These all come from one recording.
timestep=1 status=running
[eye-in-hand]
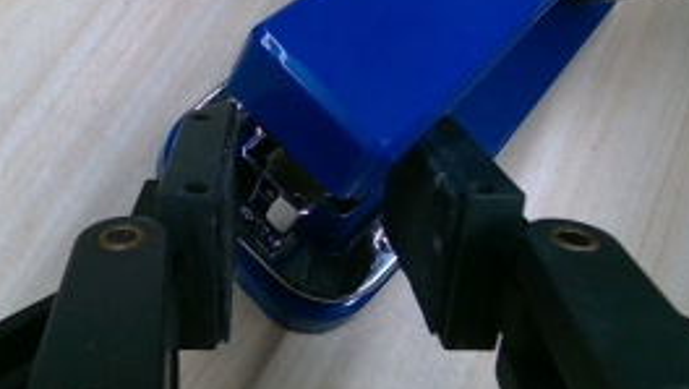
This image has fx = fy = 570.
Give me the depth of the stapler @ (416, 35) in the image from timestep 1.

about 8.2 centimeters

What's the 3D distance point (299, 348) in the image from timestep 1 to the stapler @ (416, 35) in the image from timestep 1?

about 7.4 centimeters

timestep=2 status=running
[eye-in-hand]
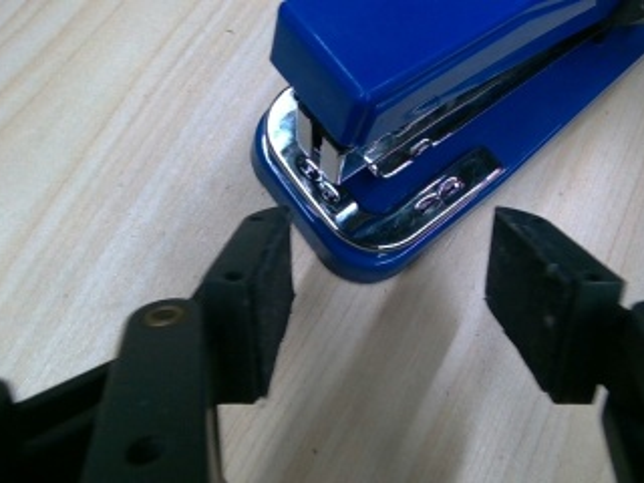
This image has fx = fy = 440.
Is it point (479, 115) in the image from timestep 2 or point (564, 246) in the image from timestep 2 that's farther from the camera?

point (479, 115) in the image from timestep 2

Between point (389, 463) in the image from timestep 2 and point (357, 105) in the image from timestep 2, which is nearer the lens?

point (357, 105) in the image from timestep 2

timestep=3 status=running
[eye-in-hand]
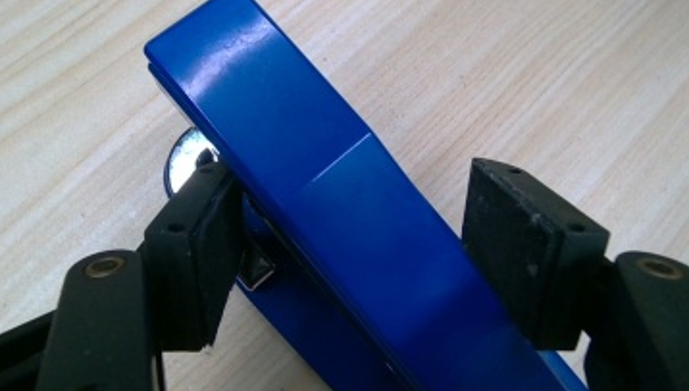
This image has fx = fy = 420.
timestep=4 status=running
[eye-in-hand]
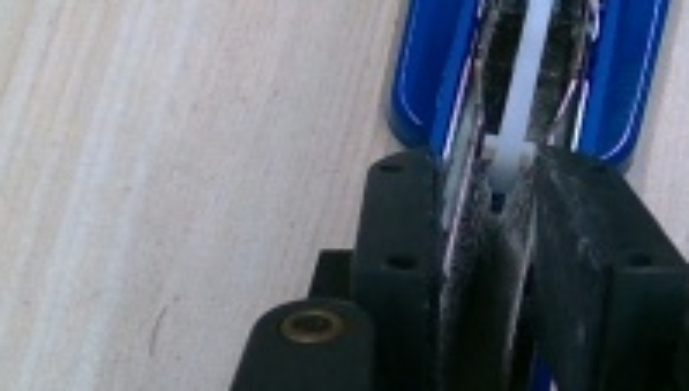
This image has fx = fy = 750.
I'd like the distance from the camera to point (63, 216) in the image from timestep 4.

about 15.7 centimeters

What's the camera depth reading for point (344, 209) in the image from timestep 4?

about 15.0 centimeters

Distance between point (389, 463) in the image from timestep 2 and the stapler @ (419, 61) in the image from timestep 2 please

about 9.4 centimeters

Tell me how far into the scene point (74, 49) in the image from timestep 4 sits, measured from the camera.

about 16.9 centimeters

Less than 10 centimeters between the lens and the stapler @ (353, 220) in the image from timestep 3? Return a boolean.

true

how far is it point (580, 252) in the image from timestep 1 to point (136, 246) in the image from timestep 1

about 5.5 centimeters

